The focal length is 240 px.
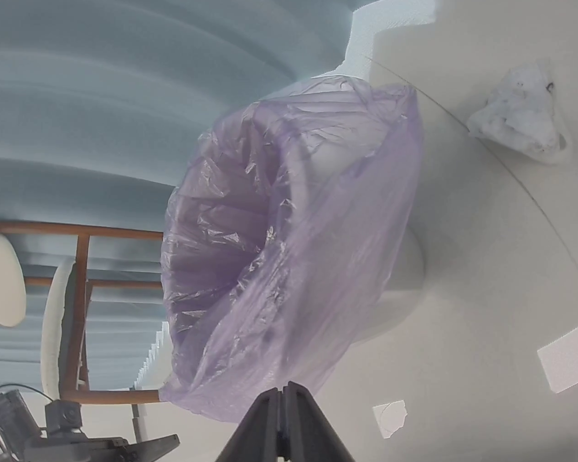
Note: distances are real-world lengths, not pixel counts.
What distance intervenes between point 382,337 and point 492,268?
0.168 metres

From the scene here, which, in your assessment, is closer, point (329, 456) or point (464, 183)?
point (329, 456)

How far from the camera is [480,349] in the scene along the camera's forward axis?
0.195m

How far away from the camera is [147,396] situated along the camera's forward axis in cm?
37.4

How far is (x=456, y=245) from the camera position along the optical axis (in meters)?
0.245

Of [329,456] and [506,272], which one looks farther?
[506,272]

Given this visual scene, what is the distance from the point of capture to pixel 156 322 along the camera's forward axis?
3.319 ft

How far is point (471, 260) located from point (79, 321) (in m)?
0.809

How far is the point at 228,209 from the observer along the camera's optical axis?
0.243 meters

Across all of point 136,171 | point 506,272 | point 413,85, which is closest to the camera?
point 506,272

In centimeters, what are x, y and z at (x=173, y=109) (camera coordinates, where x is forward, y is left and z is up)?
(42.8, 22.6, 24.9)

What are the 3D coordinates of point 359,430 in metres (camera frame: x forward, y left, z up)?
(0.274, -0.111, -0.301)

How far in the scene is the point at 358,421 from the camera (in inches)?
11.01

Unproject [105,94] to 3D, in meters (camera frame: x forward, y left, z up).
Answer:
(0.351, 0.340, 0.272)

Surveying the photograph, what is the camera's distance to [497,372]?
0.172m

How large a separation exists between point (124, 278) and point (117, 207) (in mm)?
369

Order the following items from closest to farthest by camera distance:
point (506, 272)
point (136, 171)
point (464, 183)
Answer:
point (506, 272) → point (464, 183) → point (136, 171)

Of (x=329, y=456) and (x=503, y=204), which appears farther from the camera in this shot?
(x=503, y=204)

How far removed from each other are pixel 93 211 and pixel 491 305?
749 mm

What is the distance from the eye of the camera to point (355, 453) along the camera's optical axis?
10.41 inches

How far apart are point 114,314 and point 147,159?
0.754m

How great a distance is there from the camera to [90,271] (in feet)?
2.127

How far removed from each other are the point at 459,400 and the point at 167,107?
0.666 meters
